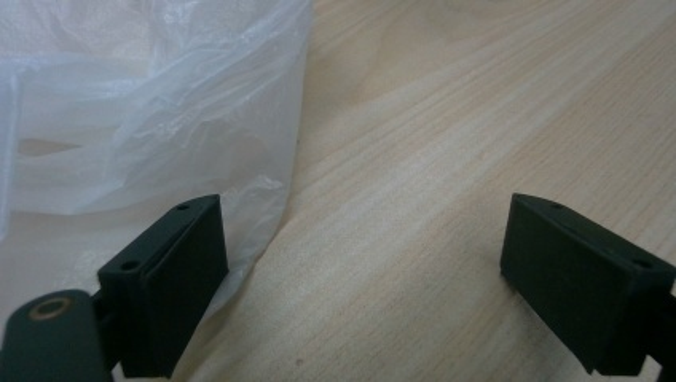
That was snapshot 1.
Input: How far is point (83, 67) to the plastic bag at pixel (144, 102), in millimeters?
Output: 32
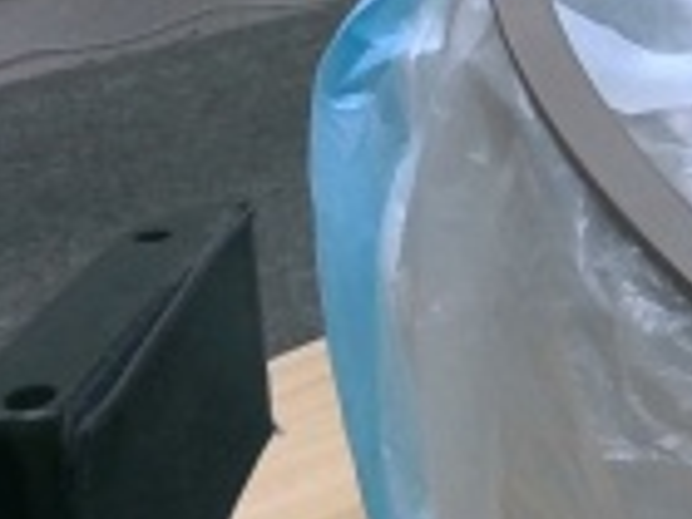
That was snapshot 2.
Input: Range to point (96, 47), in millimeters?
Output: 1611
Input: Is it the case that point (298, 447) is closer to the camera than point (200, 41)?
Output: yes
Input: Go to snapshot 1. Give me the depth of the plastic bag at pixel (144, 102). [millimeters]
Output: 129
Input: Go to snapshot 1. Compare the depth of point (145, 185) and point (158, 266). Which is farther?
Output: point (145, 185)
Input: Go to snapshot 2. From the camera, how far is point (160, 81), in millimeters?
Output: 1558
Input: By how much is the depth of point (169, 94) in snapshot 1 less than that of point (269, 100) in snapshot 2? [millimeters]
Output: 1396
